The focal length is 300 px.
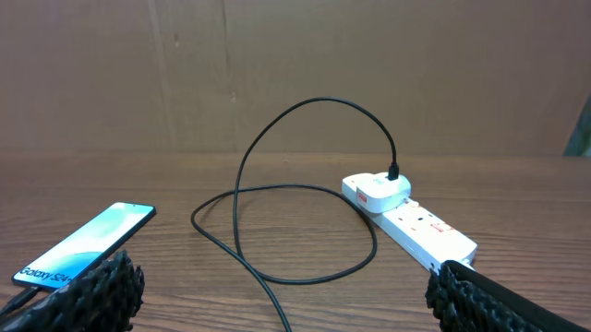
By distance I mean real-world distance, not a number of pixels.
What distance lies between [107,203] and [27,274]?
15.6 centimetres

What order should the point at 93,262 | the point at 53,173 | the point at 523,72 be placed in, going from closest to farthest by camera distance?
the point at 93,262 → the point at 523,72 → the point at 53,173

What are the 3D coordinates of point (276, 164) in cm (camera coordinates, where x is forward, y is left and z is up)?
(58.9, 3.2, 0.0)

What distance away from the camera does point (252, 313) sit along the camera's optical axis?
11.38 inches

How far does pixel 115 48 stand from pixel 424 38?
0.586 m

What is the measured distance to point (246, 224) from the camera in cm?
41.7

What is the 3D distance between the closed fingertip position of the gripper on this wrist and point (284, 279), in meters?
0.246

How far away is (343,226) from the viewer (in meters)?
0.407

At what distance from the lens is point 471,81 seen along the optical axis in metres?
0.552

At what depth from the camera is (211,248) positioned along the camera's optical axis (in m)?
0.373

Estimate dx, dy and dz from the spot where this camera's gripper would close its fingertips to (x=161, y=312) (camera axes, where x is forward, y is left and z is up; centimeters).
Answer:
(19.8, 12.9, -11.0)

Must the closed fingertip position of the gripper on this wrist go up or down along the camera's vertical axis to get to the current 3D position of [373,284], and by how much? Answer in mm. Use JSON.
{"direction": "down", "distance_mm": 92}

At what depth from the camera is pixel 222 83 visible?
1.959 feet

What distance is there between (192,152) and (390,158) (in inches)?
16.43

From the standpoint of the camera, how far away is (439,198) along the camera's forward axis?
0.463 m

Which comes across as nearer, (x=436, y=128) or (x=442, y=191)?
(x=442, y=191)

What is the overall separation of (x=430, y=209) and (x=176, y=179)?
42.7 centimetres

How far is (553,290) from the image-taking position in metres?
0.303

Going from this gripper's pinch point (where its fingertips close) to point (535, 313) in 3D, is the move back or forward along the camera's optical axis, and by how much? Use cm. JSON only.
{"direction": "back", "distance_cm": 3.2}

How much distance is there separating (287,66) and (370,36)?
6.31 inches

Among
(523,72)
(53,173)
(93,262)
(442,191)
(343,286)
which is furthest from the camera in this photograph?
(53,173)

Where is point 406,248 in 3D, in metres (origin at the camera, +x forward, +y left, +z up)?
(0.358, -0.137, -0.101)

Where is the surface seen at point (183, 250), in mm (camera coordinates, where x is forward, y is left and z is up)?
(371, 136, -107)

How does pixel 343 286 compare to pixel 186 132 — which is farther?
pixel 186 132

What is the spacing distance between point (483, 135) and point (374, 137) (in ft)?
0.696

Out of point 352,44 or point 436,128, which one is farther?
point 436,128

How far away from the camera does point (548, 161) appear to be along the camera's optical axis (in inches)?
22.30
